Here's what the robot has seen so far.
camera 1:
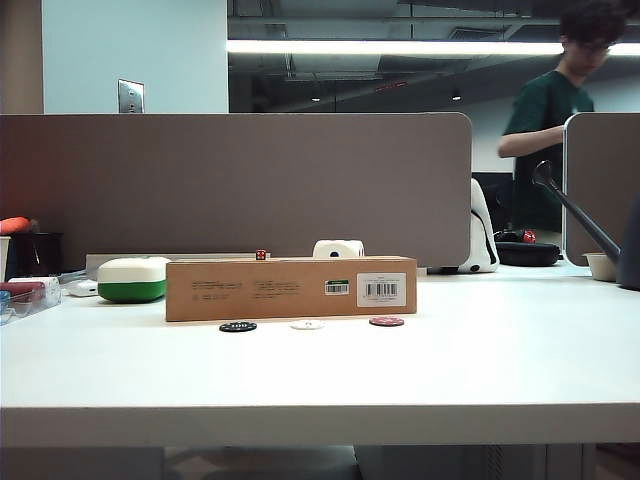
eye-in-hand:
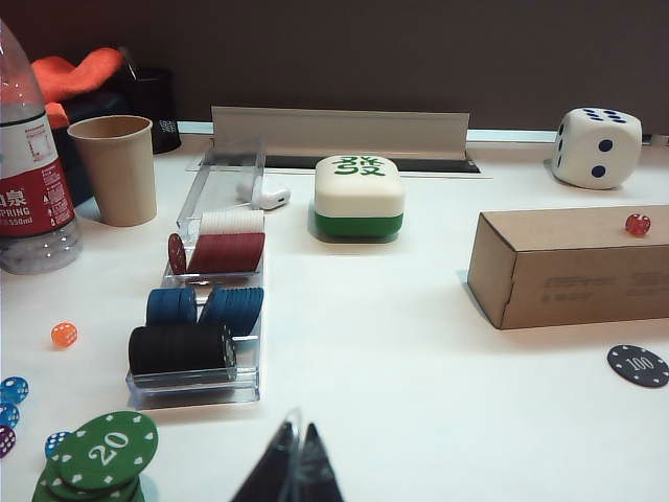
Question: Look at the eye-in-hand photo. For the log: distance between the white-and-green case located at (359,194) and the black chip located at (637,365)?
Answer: Straight line: 9.9 inches.

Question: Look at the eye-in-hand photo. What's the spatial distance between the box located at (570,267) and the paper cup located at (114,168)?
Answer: Around 15.6 inches, point to point.

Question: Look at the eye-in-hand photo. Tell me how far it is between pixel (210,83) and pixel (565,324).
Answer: Best guess: 22.7 inches.

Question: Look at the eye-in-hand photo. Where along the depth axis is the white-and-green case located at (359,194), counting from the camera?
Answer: Somewhere near 17.1 inches.

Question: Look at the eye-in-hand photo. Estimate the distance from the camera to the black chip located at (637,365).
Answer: I'd say 12.7 inches.

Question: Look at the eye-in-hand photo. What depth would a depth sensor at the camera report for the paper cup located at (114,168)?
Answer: Depth: 17.3 inches.

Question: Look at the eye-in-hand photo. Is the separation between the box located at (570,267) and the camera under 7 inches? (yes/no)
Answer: No

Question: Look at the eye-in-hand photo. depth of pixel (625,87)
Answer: 27.6 inches, roughly.

